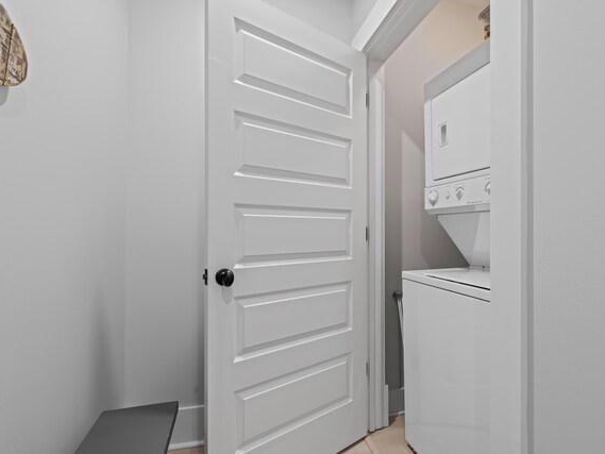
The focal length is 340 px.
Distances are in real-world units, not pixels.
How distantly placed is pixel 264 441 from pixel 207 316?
22.7 inches

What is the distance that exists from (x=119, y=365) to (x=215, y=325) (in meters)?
0.72

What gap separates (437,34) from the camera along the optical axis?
2.25 m

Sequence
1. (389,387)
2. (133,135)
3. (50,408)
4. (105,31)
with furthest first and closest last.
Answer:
(389,387) > (133,135) > (105,31) > (50,408)

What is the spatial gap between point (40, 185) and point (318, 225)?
1014mm

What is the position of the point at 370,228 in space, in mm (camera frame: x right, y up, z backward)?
(368, -6, -1841)

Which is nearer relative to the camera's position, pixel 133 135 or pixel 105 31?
pixel 105 31

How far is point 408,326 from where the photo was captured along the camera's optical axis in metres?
1.62

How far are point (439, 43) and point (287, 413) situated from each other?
2.38m

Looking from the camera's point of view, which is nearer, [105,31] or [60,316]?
[60,316]

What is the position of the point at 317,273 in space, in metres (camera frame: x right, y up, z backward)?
(0.07, -0.21, -1.56)

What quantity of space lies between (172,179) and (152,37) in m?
0.71

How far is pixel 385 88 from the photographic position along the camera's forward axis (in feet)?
7.12

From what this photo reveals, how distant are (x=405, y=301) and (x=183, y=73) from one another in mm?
1599

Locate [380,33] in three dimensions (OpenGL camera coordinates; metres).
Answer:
(0.37, 0.93, -1.63)

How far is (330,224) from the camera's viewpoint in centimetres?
161

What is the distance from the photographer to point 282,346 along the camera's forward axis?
1432mm

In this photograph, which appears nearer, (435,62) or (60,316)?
(60,316)

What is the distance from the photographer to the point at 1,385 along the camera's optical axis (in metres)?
0.77

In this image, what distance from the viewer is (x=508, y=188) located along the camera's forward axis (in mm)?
855

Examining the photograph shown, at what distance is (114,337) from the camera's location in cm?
155

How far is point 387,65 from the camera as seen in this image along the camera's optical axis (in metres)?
2.18

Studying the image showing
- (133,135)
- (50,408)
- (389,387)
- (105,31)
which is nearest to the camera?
(50,408)
